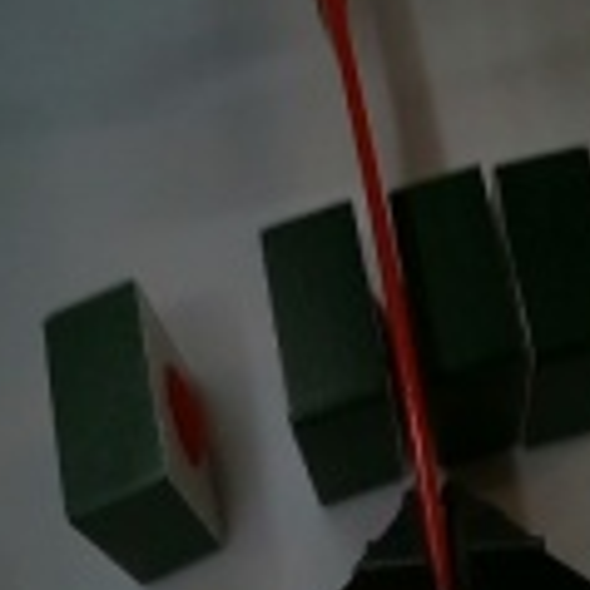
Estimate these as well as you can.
Question: Does the point at 76,334 sit beyond the 380 millimeters mark from the camera? Reply YES or NO.
Answer: NO

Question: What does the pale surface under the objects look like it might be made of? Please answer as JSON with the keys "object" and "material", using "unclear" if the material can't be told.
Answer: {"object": "pale surface", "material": "unclear"}

Question: What distance separates the point at 567,22 from the camera in mm?
Answer: 200 millimeters

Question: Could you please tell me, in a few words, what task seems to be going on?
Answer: Possibly handling or arranging blocks

Question: Given 300 millimeters, is the spot at 448,295 nearer the camera than that? Reply YES or NO.
Answer: YES

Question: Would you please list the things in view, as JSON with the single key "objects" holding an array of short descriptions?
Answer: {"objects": ["dark green blocks", "thin red rod-like object", "black gripper-like part at the bottom edge", "pale grey surface"]}

Question: Which would the camera see as farther away: the point at 498,245 or the point at 329,76?
Answer: the point at 329,76

